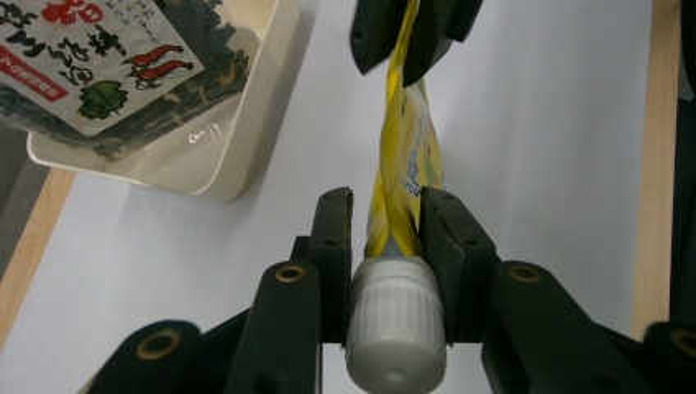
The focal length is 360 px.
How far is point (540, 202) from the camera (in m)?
0.25
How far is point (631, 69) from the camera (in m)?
0.26
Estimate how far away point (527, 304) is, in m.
0.06
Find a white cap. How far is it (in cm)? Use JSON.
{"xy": [394, 343], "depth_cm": 6.9}
